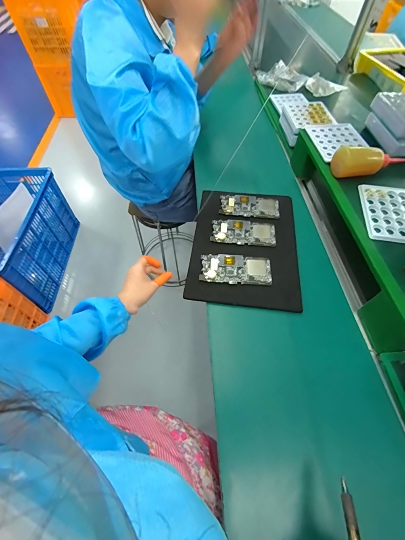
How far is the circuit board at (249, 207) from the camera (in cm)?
66.7
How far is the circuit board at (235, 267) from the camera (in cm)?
56.0
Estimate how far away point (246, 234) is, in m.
0.618
